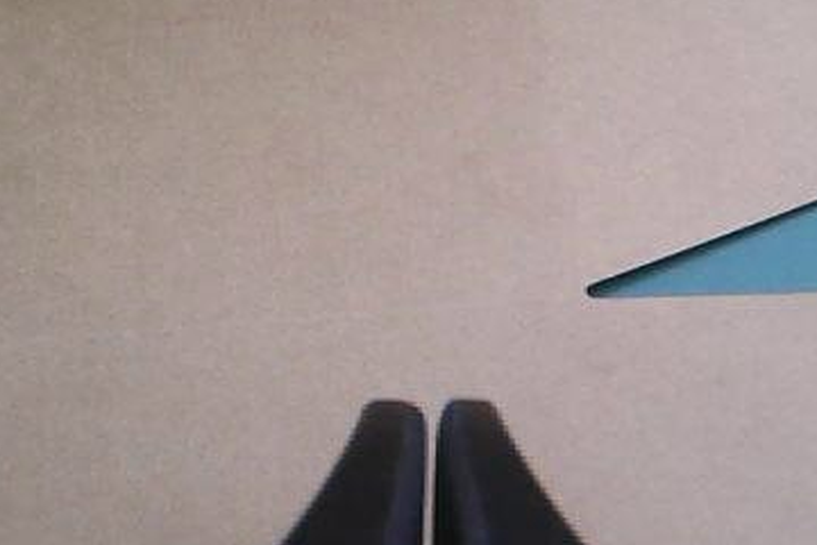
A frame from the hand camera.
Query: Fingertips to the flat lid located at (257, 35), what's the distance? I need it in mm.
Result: About 163 millimeters from the flat lid located at (257, 35).
